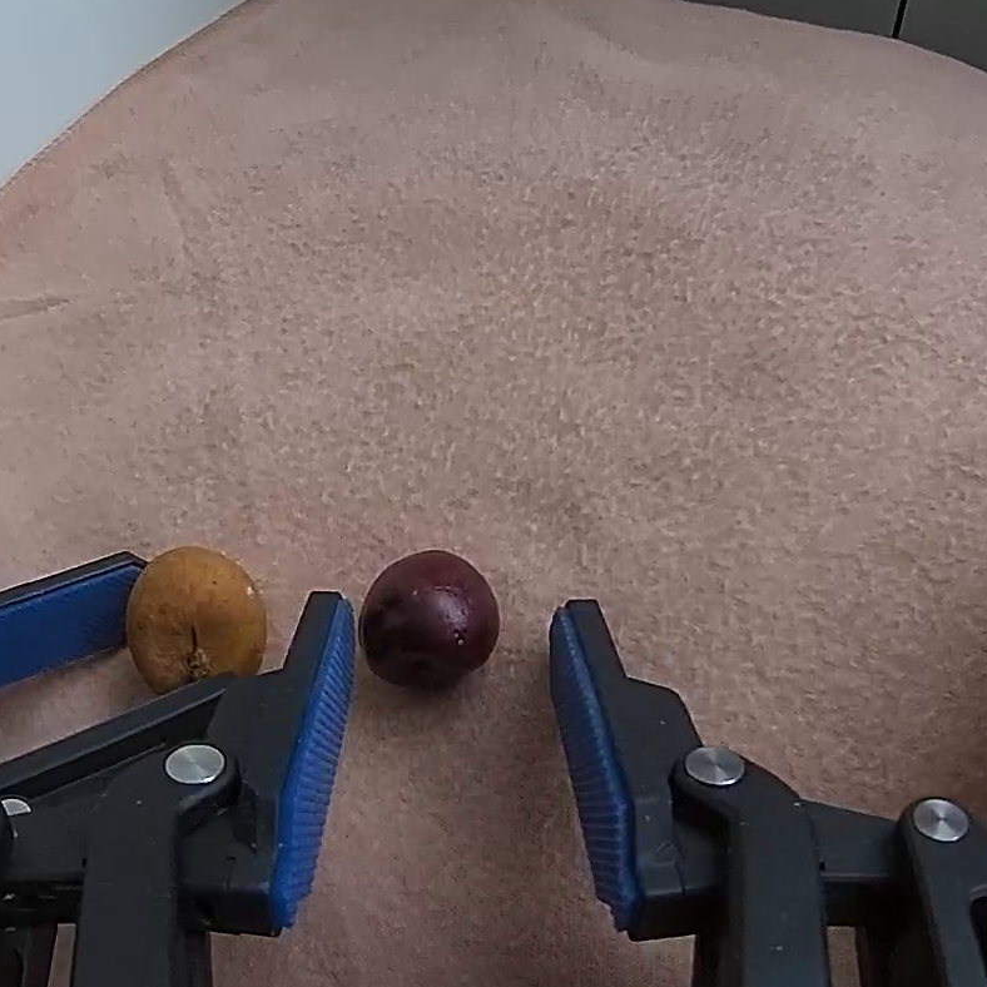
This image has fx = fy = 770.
**If the photo were mistakenly rotated 180 degrees and then flipped left-to-right, which side of centre would the small yellow-brown fruit at <198, 608> be on, right or left?**
Left

**If I want a cropped picture showing the small yellow-brown fruit at <198, 608> without the small dark purple fruit at <427, 614>, should I cut from the left or right side?**
Right

